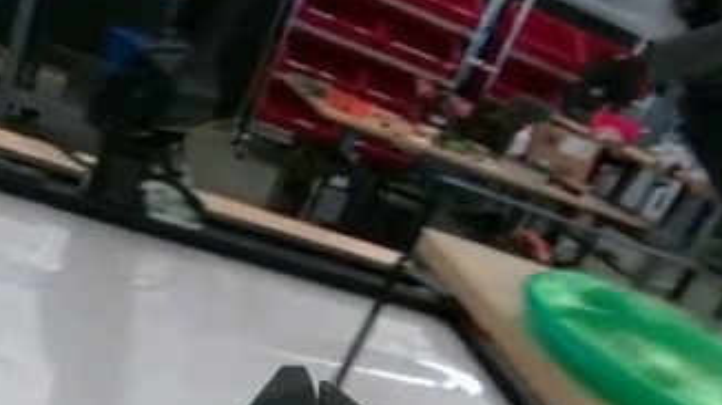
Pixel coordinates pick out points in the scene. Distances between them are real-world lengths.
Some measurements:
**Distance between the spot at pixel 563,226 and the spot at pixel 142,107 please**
326 centimetres

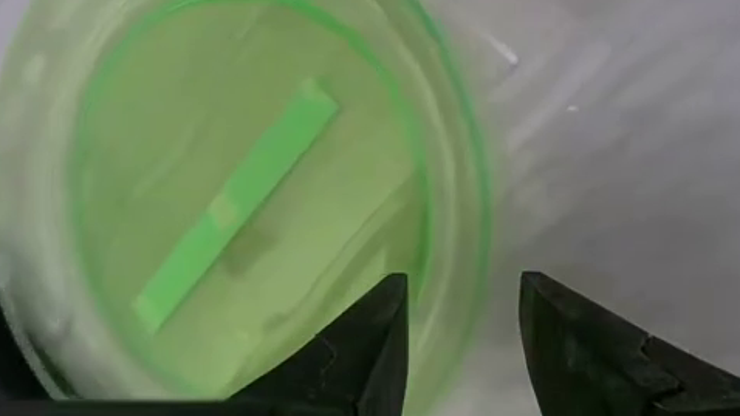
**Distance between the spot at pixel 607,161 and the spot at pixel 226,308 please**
13 centimetres

